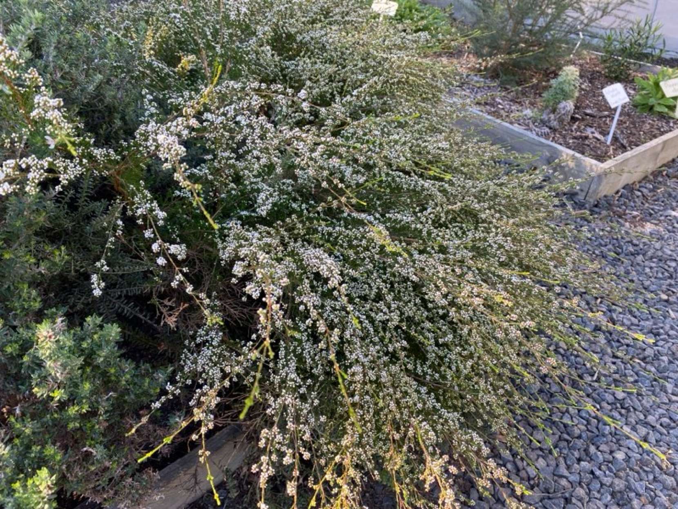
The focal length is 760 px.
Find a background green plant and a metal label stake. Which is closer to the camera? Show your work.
Background green plant: at (631, 48), depth: about 379.4 cm
Metal label stake: at (615, 102), depth: about 298.7 cm
Compare the depths: 298.7 < 379.4
Closer to the camera: metal label stake
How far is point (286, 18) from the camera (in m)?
2.474
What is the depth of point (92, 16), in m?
2.169
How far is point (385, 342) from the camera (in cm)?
191.4
